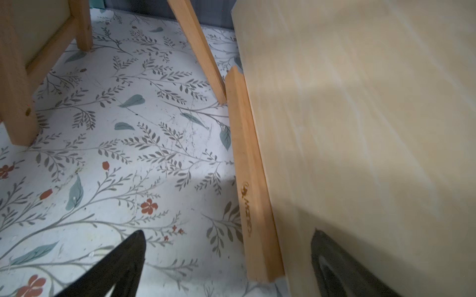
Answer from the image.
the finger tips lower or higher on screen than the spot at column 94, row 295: Higher
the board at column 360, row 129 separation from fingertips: 8.9cm
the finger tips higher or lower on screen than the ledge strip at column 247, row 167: Lower
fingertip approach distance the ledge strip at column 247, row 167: 5.5cm
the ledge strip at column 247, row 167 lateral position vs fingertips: Right by 1.3cm
